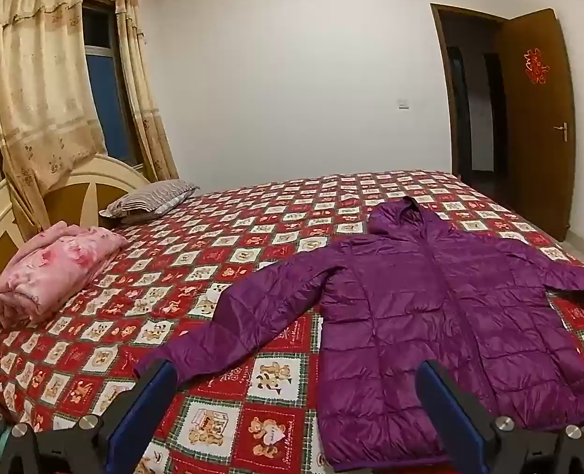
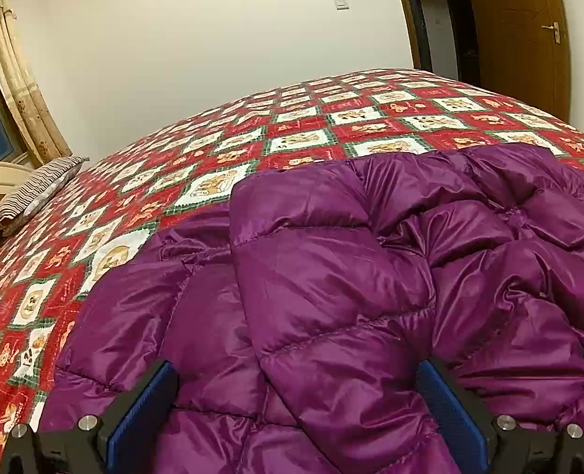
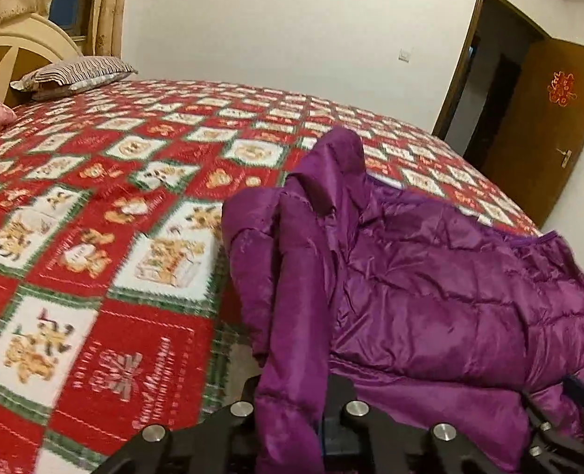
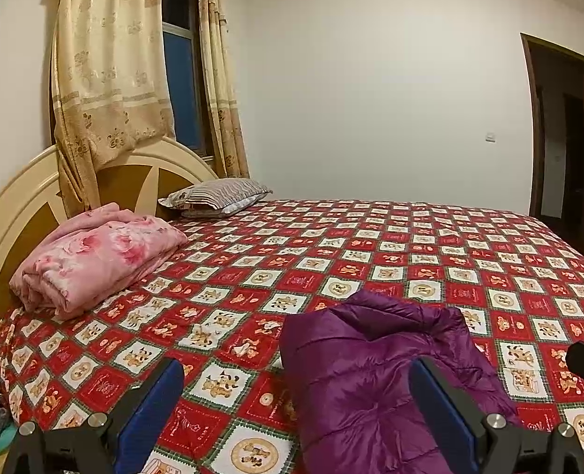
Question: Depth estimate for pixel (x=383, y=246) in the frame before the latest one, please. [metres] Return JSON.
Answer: {"value_m": 0.210}

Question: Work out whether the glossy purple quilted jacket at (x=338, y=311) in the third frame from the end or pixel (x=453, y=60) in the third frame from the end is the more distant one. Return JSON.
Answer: {"value": "pixel (x=453, y=60) in the third frame from the end"}

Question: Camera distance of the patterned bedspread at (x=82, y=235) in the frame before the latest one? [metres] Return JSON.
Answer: {"value_m": 0.208}

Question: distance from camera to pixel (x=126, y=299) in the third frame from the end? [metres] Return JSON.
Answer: {"value_m": 0.132}

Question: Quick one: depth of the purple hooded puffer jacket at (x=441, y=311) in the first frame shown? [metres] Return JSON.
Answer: {"value_m": 0.410}

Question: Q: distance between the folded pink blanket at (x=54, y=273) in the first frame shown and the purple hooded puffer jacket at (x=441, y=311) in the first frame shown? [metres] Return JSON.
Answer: {"value_m": 1.015}

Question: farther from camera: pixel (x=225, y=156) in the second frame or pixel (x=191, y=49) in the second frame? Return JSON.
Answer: {"value": "pixel (x=191, y=49) in the second frame"}

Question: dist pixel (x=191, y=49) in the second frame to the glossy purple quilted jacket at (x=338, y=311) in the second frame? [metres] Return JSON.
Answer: {"value_m": 2.042}

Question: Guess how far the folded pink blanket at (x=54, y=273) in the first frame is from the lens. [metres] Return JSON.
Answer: {"value_m": 0.666}

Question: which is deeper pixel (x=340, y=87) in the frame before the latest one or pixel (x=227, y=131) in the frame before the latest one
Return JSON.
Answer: {"value": "pixel (x=340, y=87) in the frame before the latest one"}

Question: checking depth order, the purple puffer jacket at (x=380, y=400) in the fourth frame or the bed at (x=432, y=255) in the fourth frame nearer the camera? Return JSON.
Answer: {"value": "purple puffer jacket"}

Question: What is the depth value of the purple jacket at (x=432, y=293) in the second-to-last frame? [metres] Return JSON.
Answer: {"value_m": 0.168}

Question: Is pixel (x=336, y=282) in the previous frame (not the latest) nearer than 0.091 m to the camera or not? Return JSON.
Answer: {"value": false}

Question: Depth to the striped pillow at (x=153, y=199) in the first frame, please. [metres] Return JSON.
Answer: {"value_m": 1.481}

